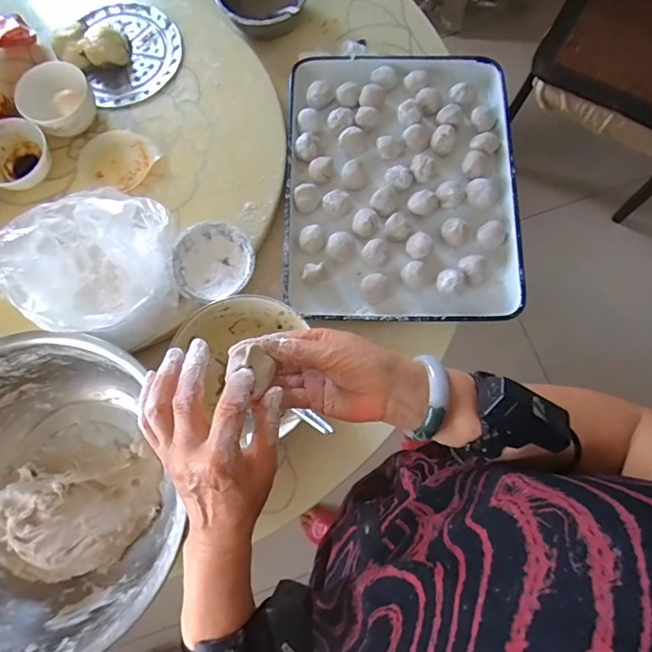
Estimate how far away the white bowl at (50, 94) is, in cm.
68.1
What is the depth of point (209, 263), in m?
0.614
